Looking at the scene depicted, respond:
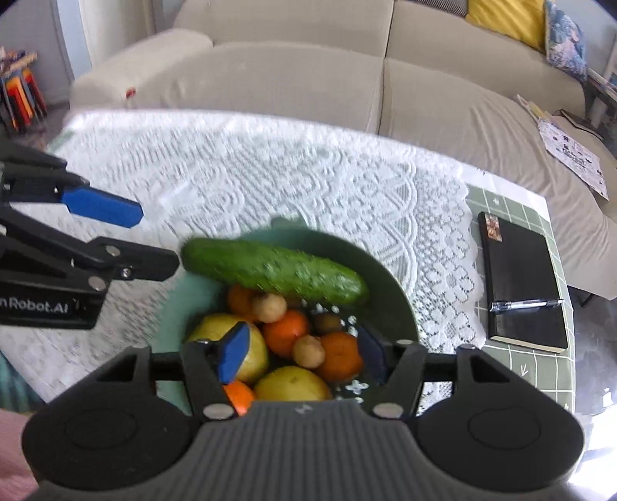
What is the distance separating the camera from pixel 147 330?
272 millimetres

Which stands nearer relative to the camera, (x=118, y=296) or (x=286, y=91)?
(x=118, y=296)

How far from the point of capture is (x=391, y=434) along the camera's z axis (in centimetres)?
4.7

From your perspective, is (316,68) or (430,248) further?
(316,68)

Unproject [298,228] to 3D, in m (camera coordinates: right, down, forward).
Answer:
(-0.004, -0.027, 0.248)

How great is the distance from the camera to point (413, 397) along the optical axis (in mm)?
61

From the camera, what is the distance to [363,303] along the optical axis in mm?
253

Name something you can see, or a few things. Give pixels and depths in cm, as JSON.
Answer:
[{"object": "bumpy green cucumber", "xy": [273, 271], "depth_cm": 21.5}, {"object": "green bowl", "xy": [385, 292], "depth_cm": 23.4}, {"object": "black notebook", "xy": [520, 278], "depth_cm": 31.3}]

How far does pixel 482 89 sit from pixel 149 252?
1.12 meters

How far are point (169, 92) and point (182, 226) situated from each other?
521mm

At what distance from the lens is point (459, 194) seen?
0.42 m

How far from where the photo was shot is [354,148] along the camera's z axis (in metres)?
0.47

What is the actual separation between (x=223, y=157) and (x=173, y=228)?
158 mm

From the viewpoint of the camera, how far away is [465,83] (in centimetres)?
75.5

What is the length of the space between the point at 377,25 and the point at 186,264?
1153mm

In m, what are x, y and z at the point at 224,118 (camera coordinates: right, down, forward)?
(-0.159, -0.281, 0.515)

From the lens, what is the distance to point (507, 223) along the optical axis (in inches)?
14.55
